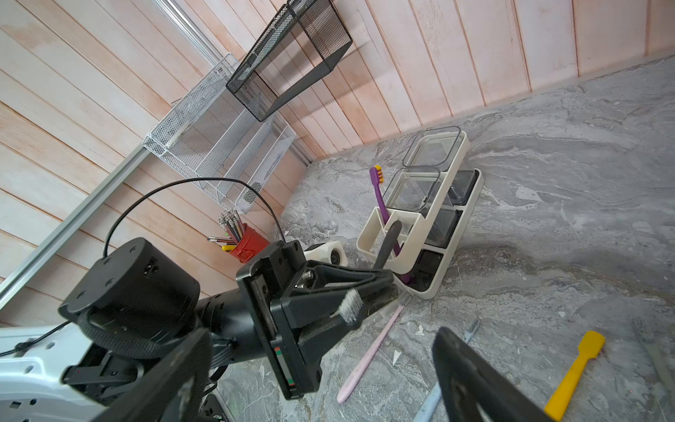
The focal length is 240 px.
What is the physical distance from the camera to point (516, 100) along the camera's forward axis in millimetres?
464

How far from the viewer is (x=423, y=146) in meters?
0.402

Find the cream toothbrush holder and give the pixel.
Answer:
[434, 210]

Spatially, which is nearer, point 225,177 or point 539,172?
point 539,172

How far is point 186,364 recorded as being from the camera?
7.1cm

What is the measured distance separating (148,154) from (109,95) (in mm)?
164

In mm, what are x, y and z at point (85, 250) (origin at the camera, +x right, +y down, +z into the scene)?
(-591, 99, 584)

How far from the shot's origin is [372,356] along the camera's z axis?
1.199 feet

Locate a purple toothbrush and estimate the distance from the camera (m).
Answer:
[378, 190], 0.356 m

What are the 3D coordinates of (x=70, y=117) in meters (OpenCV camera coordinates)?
(-0.627, -0.210, 0.582)

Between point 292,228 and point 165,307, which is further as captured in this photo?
point 292,228

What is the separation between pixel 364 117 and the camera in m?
0.742

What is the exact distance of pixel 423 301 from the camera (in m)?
0.367

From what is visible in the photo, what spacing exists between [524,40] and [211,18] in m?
0.801

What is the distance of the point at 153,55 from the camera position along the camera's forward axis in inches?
27.49

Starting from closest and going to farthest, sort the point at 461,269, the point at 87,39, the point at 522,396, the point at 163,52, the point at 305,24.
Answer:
the point at 522,396
the point at 461,269
the point at 305,24
the point at 87,39
the point at 163,52

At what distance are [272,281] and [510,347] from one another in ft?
0.950

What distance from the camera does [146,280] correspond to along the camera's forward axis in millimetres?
167

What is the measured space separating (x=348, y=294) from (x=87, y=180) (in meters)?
0.767
